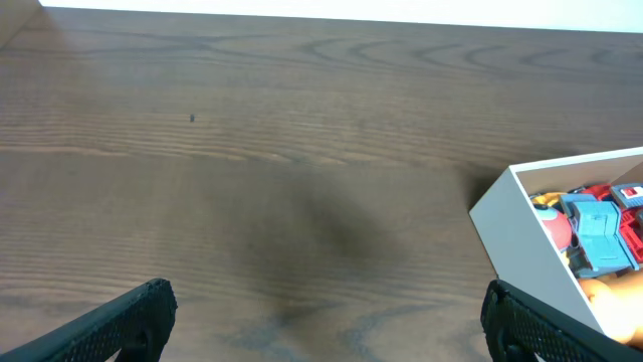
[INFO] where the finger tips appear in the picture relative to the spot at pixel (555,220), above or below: below
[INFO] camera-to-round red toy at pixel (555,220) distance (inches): 12.5
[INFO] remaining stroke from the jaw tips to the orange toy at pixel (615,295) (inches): 5.6
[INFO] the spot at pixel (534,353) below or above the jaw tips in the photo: below
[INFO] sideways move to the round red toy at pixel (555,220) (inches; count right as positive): 8.9
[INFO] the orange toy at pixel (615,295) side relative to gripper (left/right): right
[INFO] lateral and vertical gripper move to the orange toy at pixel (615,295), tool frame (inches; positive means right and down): [10.1, 5.6]
